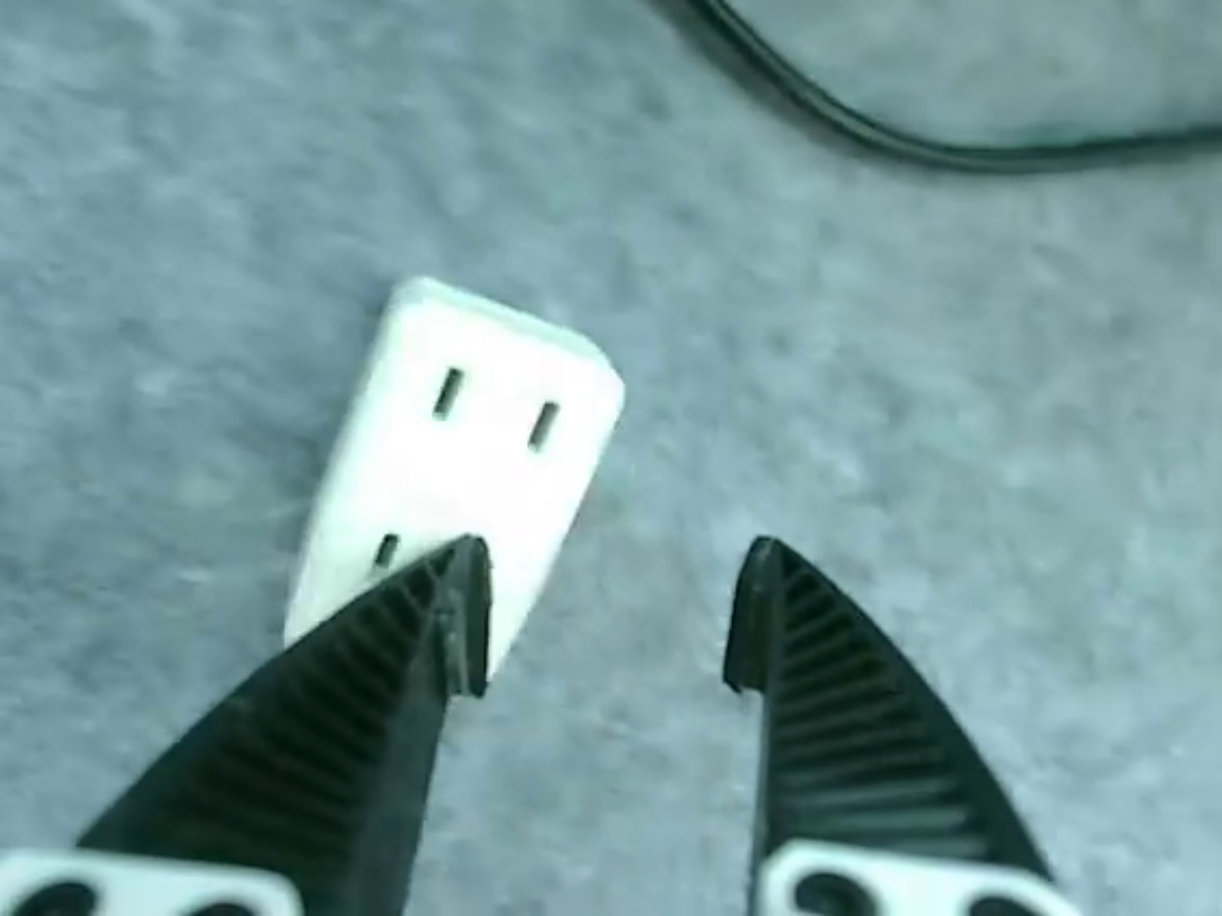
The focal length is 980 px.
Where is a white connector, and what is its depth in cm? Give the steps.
Position in the image: (480, 417)
Endpoints: (335, 452), (563, 537)
Apparent size = √((563 − 335)² + (537 − 452)²) = 243 px
Physical size ≈ 3.1 cm
Distance from the camera = focal length × physical size / apparent size = 980 × 3.1 / 243 = 12.5 cm
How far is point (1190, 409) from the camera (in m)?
0.143
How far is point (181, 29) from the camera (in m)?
0.121
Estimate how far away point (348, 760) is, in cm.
9.0
